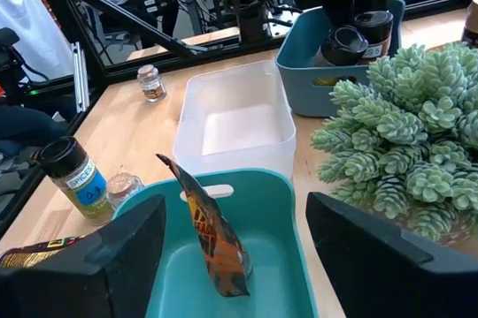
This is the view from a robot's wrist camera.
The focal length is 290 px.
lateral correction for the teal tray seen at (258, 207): Right
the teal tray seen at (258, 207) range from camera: 246 mm
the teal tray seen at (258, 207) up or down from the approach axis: Down
